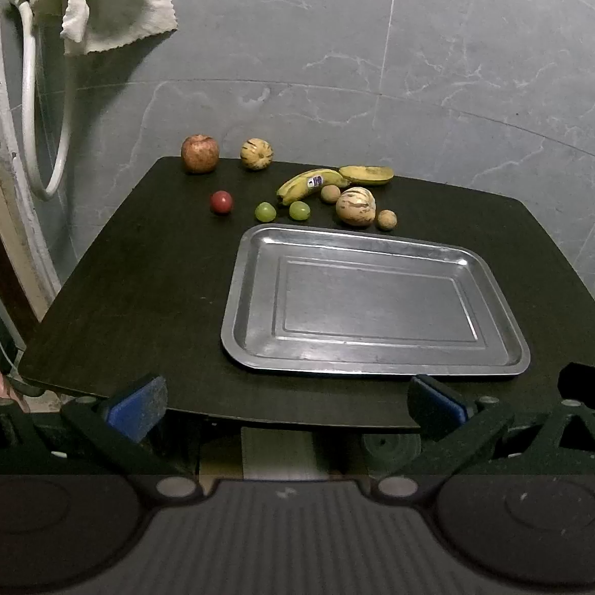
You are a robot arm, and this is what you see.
- If this photo were mirrored horizontally, which would appear on the right, the reddish apple or the round tan fruit located at (355, 205)?
- The reddish apple
- Which horizontal direction in the image must a gripper holding the round tan fruit located at (355, 205) go to deliver it to the reddish apple, left or right?
- Left
